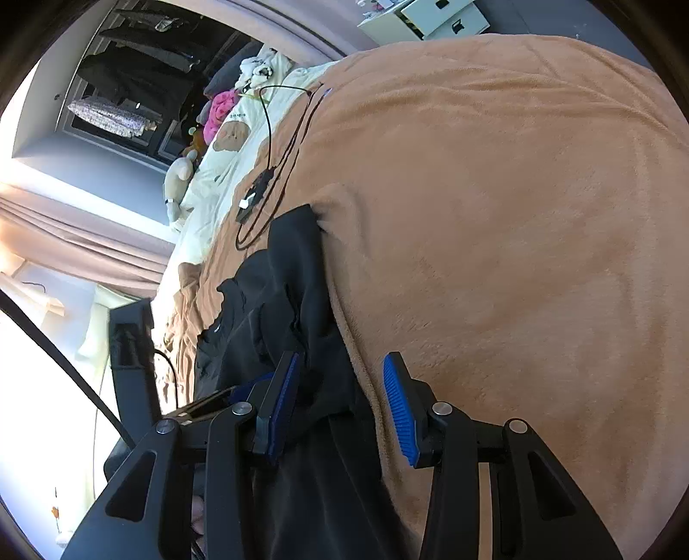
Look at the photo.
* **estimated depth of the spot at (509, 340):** 110 millimeters
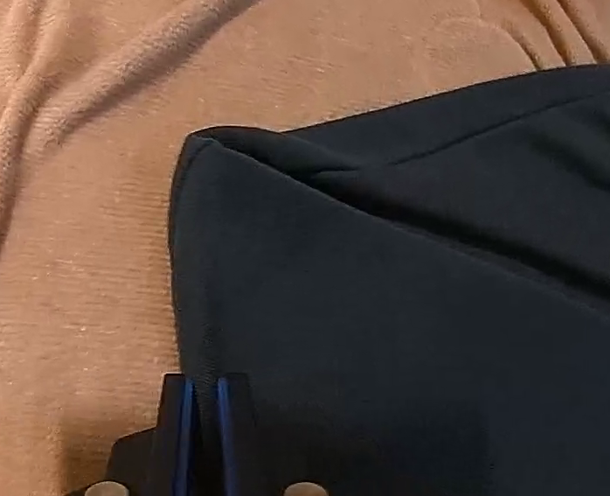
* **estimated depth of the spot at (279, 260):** 129 millimeters
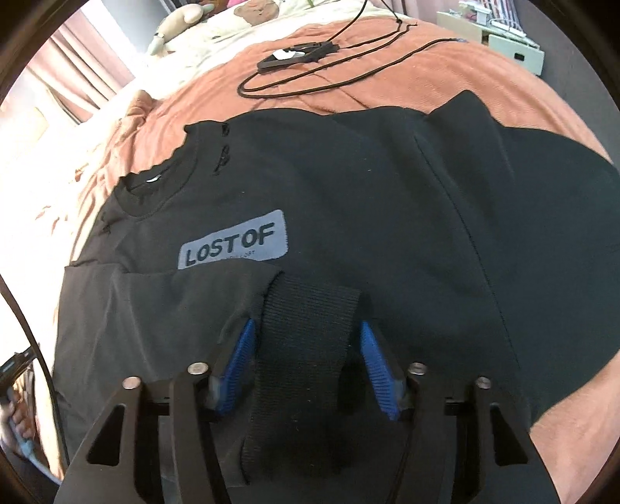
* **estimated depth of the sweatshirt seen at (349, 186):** 147 millimeters
